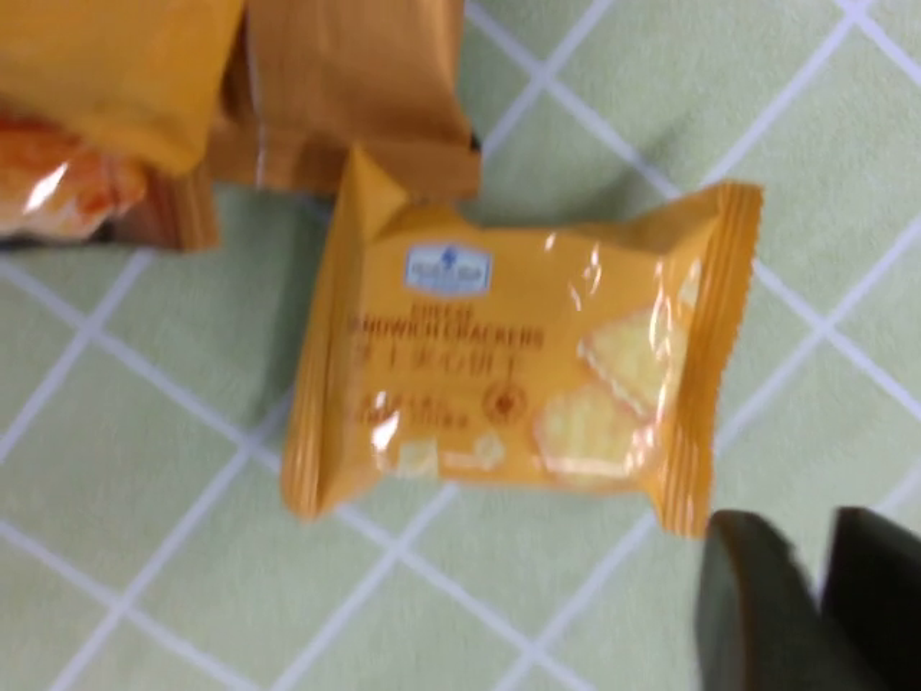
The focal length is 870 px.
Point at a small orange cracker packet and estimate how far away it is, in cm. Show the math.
Position in the image: (518, 375)
Endpoints: (307, 331), (725, 366)
Size in pixels = √((725 - 307)² + (366 - 331)²) = 419 px
True size ≈ 8.4 cm
Distance = focal length × true size / size in pixels = 870 × 8.4 / 419 = 17.4 cm
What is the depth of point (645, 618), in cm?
20.6
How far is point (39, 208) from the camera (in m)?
0.15
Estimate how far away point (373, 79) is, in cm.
16.5
